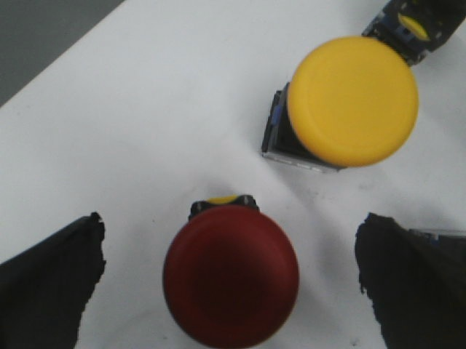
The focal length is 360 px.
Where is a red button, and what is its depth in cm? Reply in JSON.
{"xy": [231, 274], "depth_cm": 9.7}
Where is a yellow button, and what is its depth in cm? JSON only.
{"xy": [353, 102], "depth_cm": 10.3}
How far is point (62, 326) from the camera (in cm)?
7.9
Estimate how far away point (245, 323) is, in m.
0.10
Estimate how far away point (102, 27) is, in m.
0.18
